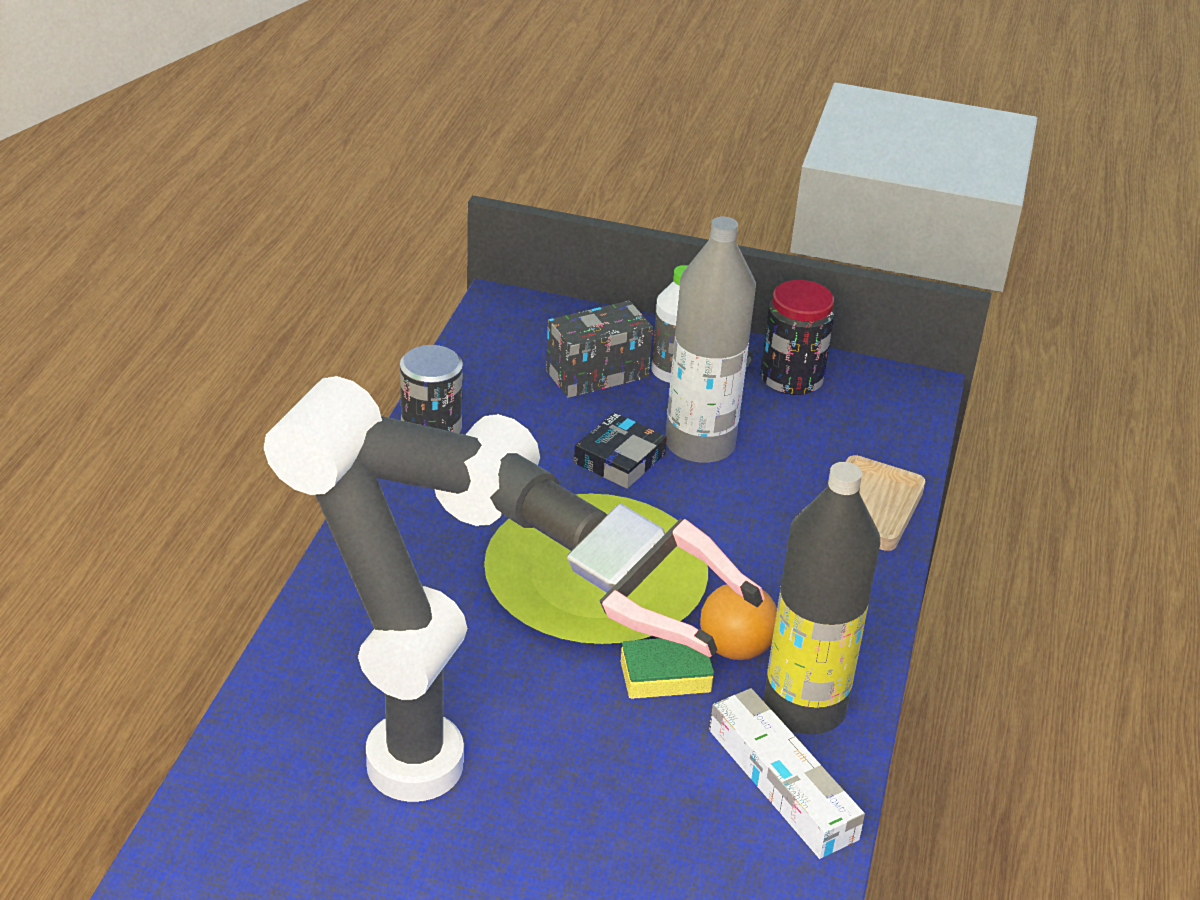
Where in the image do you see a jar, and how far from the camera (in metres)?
[797, 337], 2.244 metres

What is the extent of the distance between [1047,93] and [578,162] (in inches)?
48.39

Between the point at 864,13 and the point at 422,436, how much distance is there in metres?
3.40

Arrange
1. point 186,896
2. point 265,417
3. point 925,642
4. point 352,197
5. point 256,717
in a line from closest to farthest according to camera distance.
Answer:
point 186,896 < point 256,717 < point 925,642 < point 265,417 < point 352,197

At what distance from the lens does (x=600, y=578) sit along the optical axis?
60.68 inches

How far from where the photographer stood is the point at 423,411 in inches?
84.04

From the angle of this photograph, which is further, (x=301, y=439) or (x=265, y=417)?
(x=265, y=417)

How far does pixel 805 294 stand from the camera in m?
2.26

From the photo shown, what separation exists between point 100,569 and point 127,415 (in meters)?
0.41

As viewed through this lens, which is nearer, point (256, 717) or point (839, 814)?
point (839, 814)

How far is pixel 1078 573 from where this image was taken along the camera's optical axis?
298.4 cm

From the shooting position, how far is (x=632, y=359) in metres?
2.29

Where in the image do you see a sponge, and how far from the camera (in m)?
(664, 668), 1.862 m

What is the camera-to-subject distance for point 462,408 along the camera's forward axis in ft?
7.37

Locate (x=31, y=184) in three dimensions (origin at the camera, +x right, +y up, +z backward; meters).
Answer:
(-1.200, 0.560, -3.787)

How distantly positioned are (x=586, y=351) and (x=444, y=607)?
2.125 ft

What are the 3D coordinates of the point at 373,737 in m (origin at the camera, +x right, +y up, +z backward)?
(-0.222, -0.282, -1.759)

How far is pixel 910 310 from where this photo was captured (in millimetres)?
2328

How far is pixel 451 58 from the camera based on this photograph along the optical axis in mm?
4358
